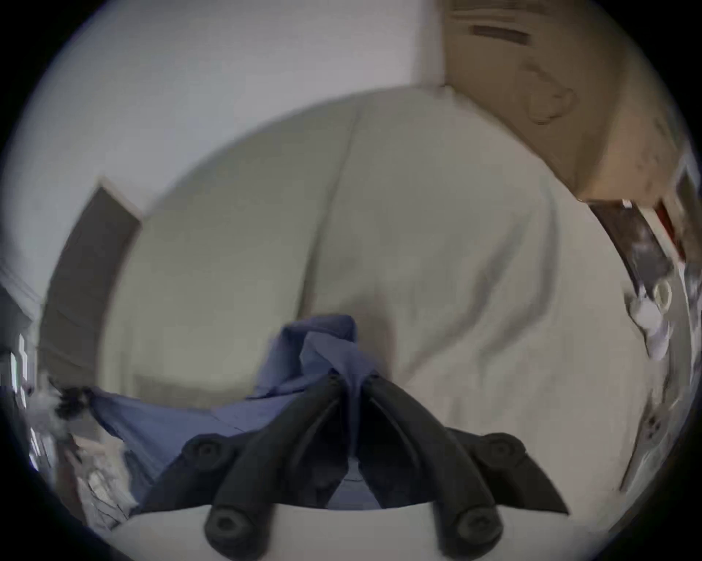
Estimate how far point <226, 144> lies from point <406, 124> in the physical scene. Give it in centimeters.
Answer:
66.2 centimeters
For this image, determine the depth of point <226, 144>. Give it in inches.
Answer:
22.8 inches
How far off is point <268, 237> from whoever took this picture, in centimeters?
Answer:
27.5 centimeters
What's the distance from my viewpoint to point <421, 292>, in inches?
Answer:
7.3 inches
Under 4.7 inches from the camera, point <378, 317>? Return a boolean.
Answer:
false
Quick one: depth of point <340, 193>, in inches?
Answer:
10.7 inches
